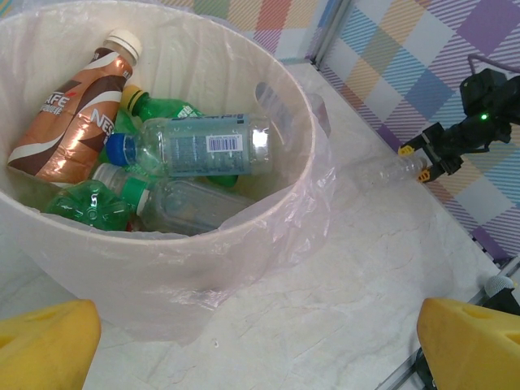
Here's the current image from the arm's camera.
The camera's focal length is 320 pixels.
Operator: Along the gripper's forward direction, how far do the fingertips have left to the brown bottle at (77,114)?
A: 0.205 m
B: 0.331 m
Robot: A
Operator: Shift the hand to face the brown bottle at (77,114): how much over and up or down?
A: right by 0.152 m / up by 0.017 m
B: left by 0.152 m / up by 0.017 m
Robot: B
